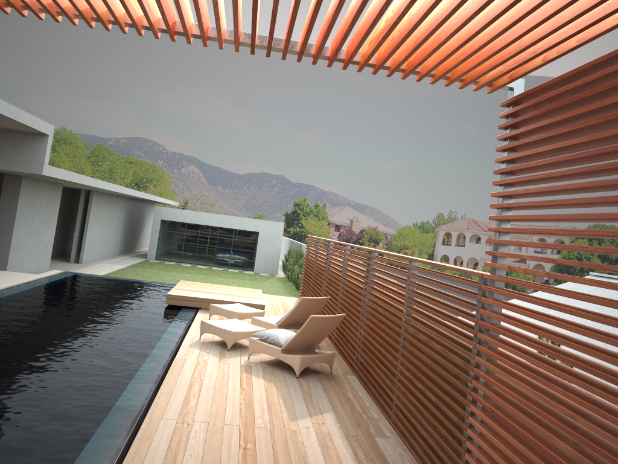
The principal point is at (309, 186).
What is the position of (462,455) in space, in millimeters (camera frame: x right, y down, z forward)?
(1109, 1933, 3851)

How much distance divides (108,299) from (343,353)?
5065mm

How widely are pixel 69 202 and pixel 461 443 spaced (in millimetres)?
22579

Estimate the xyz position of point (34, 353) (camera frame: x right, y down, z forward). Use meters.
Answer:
(-3.31, 2.00, 6.42)

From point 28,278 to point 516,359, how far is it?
1154cm

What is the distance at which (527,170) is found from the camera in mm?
3627

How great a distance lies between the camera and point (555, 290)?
118 inches

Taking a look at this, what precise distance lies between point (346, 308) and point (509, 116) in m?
5.39

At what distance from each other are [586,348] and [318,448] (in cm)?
283

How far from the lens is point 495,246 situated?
3861 mm

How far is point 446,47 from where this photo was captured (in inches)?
133

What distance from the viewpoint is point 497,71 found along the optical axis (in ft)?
11.9

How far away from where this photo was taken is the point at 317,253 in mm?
12403

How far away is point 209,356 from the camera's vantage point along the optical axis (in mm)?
7333

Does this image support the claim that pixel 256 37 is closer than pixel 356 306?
Yes

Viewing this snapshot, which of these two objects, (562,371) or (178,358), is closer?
(562,371)

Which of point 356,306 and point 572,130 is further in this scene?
point 356,306

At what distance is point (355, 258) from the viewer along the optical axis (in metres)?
8.25

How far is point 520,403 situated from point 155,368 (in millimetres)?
4517

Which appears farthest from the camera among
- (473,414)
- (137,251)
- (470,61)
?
(137,251)

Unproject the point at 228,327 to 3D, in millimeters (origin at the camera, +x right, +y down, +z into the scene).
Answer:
(-1217, 2122, 8059)

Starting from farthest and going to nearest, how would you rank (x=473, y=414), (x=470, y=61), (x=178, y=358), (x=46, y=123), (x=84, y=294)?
(x=46, y=123)
(x=84, y=294)
(x=178, y=358)
(x=473, y=414)
(x=470, y=61)

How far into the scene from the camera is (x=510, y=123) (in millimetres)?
3824
